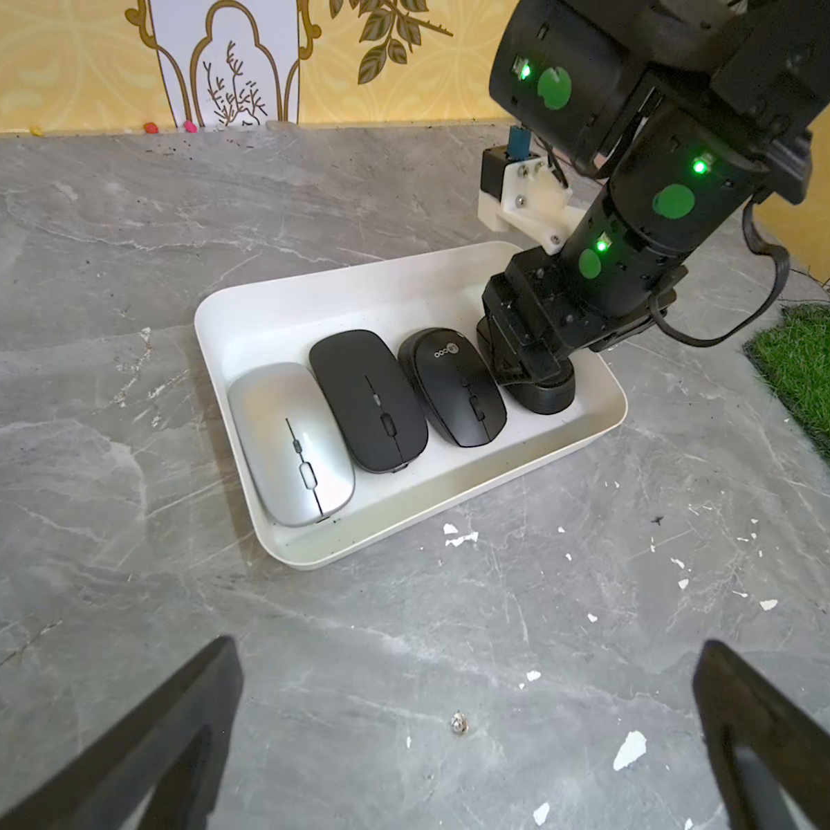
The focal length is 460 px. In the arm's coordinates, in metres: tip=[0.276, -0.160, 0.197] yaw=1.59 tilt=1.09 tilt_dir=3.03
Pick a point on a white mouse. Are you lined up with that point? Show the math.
White mouse: pixel (292, 442)
Going straight down, the gripper lands at: (368, 712)
Offset right in the image ≈ -0.064 m
Offset up in the image ≈ 0.130 m
Image right, in the arm's axes = (cos(yaw), sin(yaw)) = (cos(1.59), sin(1.59)) = (-0.019, 1.000)
Image up, in the arm's axes = (-sin(yaw), cos(yaw)) = (-1.000, -0.019)
Move = offset right · image right + offset up · image up = -0.064 · (-0.019, 1.000) + 0.130 · (-1.000, -0.019) = (-0.129, -0.066) m
New position = tip + move = (0.276, -0.160) + (-0.129, -0.066) = (0.147, -0.226) m
Length of the move = √((-0.129)² + (-0.066)²) = 0.145 m
Lined up (within 0.02 m)? 0.145 ≥ 0.02, so no
